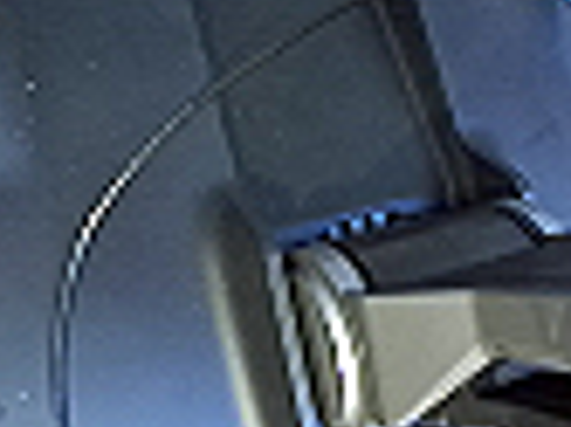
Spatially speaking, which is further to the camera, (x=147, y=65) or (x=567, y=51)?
(x=567, y=51)

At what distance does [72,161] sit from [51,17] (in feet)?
0.330

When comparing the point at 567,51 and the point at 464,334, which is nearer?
the point at 464,334

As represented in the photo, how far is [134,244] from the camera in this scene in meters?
0.400

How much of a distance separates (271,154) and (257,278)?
121 millimetres

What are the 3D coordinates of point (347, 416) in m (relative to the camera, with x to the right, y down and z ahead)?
(0.036, 0.118, 0.353)

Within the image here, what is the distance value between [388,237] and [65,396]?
219 millimetres

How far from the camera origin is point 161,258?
40.3cm

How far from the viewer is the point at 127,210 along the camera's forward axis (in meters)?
0.404

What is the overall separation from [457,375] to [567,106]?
0.358 metres

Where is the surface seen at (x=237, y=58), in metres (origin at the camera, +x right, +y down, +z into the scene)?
(-0.038, -0.122, 0.495)

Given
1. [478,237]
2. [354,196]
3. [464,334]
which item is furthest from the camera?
[354,196]

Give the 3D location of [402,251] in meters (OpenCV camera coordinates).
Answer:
(0.070, 0.023, 0.371)

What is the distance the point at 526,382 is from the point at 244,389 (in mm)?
179

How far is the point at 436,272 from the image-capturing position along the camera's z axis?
36.5 centimetres

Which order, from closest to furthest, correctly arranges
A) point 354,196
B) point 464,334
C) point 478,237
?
point 464,334 < point 478,237 < point 354,196

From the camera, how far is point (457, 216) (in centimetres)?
40.3

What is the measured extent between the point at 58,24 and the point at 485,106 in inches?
13.18

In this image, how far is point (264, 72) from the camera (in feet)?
1.633

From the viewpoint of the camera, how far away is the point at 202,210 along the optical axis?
419mm

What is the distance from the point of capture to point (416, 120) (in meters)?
0.526

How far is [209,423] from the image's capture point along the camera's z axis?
38.5 cm
